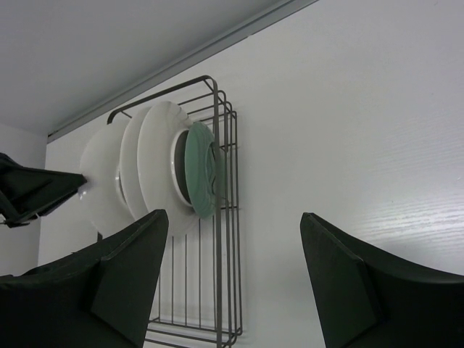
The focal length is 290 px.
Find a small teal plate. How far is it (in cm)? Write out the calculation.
Position in the image: (203, 170)
Edge pixels: (200, 122), (200, 217)
Span in the image = 217 - 122 = 95 px
Real span: about 14.1 cm
Distance = focal length * real span / span in the image = 290 * 14.1 / 95 = 43.0 cm
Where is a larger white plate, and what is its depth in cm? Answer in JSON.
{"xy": [156, 167], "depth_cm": 35.9}
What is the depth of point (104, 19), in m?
0.552
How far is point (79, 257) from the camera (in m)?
0.086
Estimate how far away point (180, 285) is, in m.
0.512
